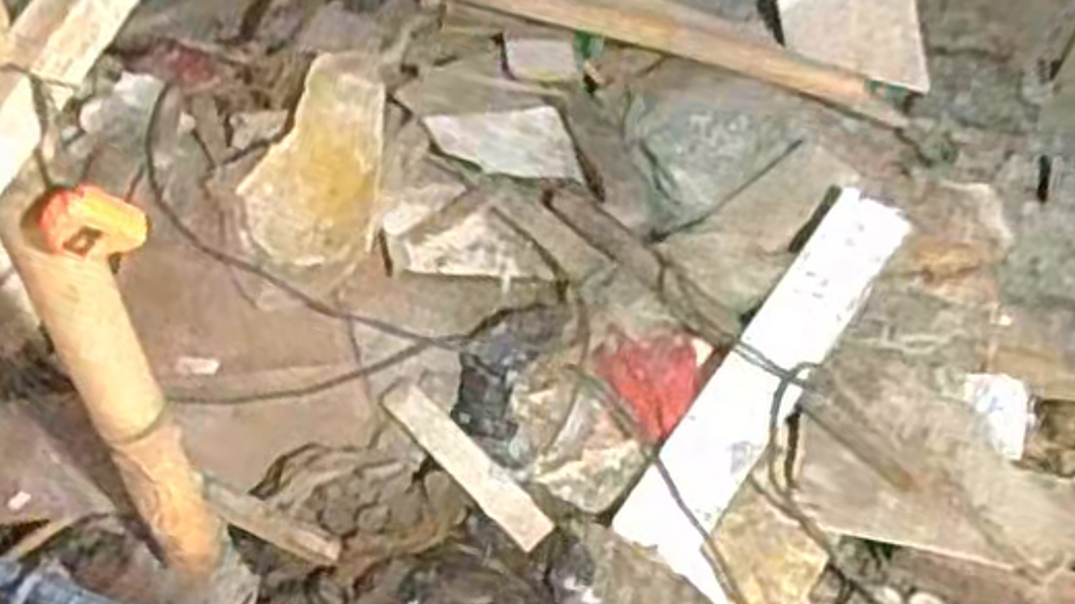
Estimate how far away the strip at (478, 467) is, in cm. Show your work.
Edges: (393, 387), (542, 542)
Actual span ≈ 26.0 cm
Apparent span = √((542 - 393)² + (542 - 387)²) = 215 px
Focal length ≈ 1270 px
Distance from the camera = focal length · actual span / apparent span = 1270 · 26.0 / 215 = 153.6 cm
